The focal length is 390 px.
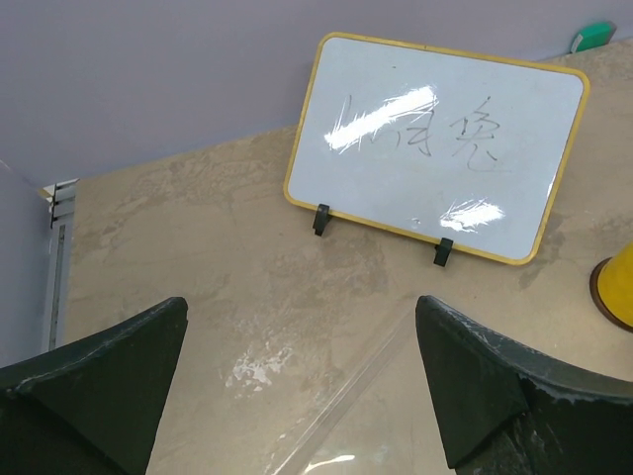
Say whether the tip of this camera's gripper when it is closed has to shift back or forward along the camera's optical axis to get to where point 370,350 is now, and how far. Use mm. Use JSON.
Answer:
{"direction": "forward", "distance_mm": 262}

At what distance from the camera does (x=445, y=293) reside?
1.423ft

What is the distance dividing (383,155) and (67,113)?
1.339 feet

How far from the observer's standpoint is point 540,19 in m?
0.562

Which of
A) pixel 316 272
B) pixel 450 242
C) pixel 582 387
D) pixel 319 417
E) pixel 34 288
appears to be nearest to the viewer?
pixel 582 387

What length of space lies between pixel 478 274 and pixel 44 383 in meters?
0.437

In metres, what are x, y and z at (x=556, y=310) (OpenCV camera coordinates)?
(0.254, 0.075, 0.412)

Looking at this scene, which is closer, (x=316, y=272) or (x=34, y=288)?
(x=316, y=272)

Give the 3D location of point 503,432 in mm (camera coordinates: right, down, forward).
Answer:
(38, 40, 80)

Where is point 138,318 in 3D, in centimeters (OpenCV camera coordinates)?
(-5.6, 2.4, 11.7)

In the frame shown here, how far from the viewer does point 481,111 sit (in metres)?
0.419

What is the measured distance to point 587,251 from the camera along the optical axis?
442 millimetres

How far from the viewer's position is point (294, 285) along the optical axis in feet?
1.497

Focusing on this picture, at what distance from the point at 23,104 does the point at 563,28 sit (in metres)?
0.765

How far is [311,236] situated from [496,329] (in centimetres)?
23.7

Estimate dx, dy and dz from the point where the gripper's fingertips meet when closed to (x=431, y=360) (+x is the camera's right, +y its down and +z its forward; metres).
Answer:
(0.045, 0.015, -0.021)

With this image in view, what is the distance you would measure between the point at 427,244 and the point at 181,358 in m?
0.313

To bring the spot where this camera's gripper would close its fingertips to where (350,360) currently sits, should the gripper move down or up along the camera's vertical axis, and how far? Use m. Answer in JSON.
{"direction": "down", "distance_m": 0.102}

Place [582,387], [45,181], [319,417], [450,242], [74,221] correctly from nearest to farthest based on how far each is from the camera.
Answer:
[582,387], [319,417], [450,242], [74,221], [45,181]

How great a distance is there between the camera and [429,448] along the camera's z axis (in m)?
0.360

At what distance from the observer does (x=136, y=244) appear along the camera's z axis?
1.660ft

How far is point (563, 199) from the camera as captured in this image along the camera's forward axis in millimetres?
479

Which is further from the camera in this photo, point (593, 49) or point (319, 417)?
point (593, 49)

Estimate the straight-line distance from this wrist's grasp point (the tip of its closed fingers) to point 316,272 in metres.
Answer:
0.314

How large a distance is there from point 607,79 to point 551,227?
0.293 metres

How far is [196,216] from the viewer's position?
0.520 metres

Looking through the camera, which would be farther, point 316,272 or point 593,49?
point 593,49
